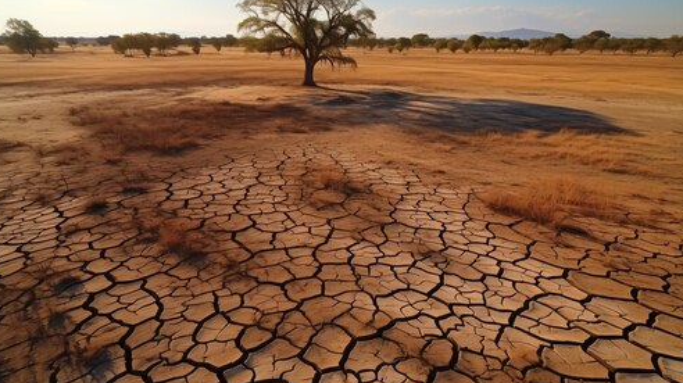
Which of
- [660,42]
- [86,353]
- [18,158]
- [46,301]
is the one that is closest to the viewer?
[86,353]

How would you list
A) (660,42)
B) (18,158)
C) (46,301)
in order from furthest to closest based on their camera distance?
1. (660,42)
2. (18,158)
3. (46,301)

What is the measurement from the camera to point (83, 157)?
27.2ft

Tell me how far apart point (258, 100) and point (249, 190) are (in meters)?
11.6

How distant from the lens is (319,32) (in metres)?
21.2

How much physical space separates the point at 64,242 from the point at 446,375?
478cm

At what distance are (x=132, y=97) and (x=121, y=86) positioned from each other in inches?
221

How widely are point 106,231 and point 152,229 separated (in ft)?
2.00

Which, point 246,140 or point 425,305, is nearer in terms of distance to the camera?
point 425,305

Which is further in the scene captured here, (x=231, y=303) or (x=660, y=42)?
(x=660, y=42)

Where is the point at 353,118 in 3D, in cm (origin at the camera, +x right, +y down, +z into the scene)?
(40, -257, 1376)

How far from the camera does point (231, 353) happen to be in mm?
3160

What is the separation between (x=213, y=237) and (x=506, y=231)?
398 cm

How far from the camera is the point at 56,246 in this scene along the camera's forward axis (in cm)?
474

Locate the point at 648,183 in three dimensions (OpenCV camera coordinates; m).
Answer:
(5.91, -0.15, 7.71)

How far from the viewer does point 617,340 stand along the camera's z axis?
3475 mm

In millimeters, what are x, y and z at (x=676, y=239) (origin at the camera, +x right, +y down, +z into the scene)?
(4465, 640, 5354)

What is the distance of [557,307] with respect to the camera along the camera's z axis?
390cm

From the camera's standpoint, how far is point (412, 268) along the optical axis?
4490 mm

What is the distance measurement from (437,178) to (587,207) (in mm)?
2467

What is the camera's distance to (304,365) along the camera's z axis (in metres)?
3.06

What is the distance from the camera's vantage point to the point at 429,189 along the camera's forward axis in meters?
6.99

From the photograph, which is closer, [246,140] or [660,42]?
[246,140]
